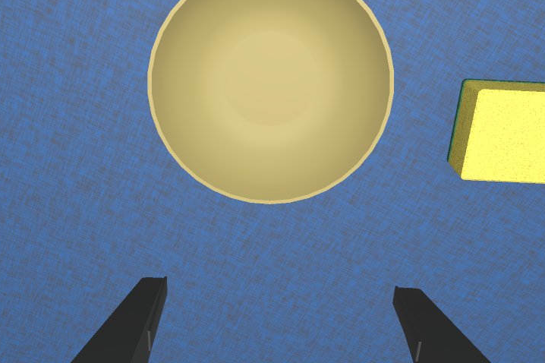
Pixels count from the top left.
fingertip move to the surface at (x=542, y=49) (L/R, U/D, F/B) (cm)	right by 21.6, up by 3.0 and forward by 29.3
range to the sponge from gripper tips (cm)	31.8
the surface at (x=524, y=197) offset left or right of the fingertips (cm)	right by 22.6
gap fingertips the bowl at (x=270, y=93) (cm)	29.2
